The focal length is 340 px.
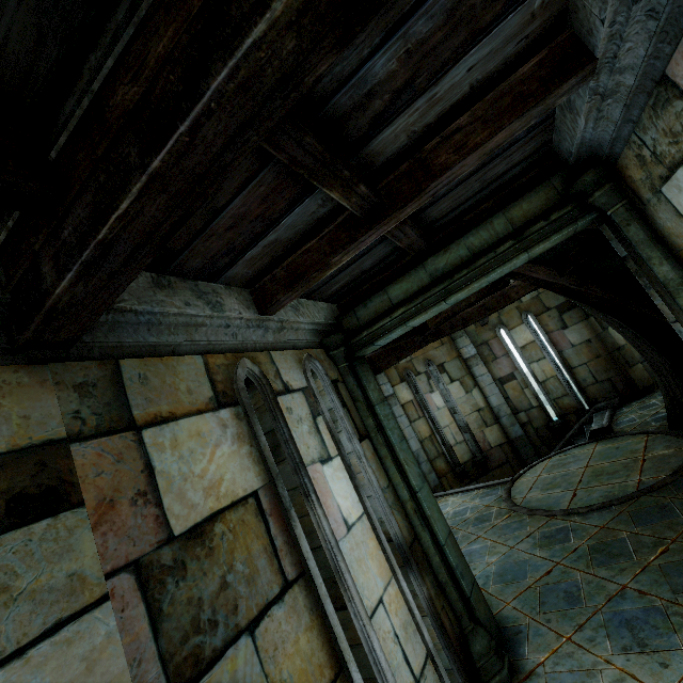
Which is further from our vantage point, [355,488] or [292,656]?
[355,488]

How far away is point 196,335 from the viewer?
2619mm

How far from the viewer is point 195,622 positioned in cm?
173

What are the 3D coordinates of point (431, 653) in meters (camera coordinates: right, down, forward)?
(0.78, 2.69, 2.95)

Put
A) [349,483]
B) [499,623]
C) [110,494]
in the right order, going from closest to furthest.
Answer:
[110,494], [349,483], [499,623]

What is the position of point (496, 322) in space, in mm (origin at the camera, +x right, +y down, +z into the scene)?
(5325, -640, 11711)

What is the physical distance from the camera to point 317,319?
13.2 feet

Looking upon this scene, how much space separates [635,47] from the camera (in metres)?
1.83

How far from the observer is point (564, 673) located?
316 cm

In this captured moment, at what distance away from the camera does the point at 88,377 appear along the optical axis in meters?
1.90

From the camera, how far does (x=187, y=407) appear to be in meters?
2.30

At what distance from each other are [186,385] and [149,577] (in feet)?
3.65

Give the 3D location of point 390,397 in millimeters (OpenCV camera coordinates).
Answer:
(1533, 1769, 10781)

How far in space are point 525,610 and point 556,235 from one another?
4348 mm

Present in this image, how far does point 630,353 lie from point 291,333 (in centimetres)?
1097

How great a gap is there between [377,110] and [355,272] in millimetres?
2089

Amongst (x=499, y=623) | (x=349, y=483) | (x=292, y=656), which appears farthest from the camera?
(x=499, y=623)

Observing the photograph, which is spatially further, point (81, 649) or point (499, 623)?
point (499, 623)

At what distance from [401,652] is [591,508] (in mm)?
4485

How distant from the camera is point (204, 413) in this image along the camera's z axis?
2381 millimetres

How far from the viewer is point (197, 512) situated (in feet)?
6.59

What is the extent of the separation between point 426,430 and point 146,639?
33.7ft

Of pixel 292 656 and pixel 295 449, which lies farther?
pixel 295 449
